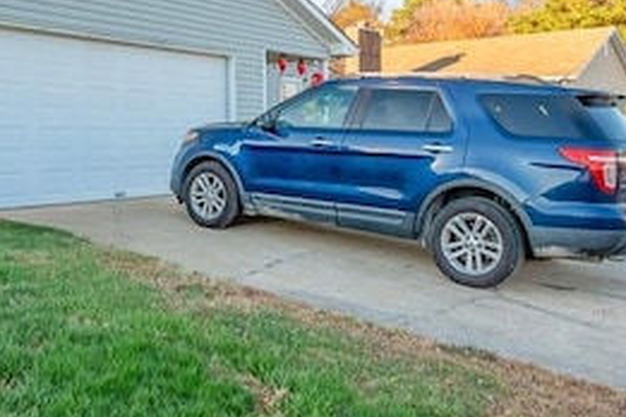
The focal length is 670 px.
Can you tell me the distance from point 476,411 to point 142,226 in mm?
4765

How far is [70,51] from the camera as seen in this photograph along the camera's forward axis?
8244 mm

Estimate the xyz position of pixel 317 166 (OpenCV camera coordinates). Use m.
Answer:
(0.01, -0.40, 6.24)

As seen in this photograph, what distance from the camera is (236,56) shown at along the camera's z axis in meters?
10.7

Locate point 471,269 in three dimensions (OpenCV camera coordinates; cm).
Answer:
(118, 45, 557)

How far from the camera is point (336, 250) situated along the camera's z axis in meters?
6.54

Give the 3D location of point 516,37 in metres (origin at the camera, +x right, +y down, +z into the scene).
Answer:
(6.80, -5.96, 24.02)

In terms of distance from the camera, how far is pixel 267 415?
2.74 meters

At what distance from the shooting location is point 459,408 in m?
3.12

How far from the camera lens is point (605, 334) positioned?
483 centimetres

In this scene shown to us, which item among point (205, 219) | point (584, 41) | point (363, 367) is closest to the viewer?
point (363, 367)

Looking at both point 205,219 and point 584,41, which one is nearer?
point 205,219

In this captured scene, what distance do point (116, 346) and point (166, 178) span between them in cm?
679

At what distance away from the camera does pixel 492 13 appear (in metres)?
36.5

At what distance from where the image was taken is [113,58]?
880 centimetres

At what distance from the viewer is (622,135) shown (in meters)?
5.45

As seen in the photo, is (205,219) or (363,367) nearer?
(363,367)

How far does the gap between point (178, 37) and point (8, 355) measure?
7452mm

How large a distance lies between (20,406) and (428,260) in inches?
176

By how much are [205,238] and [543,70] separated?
16.0 m

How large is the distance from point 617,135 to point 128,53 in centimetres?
623

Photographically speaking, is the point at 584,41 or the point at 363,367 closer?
the point at 363,367

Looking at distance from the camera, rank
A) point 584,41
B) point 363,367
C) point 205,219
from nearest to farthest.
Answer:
point 363,367
point 205,219
point 584,41
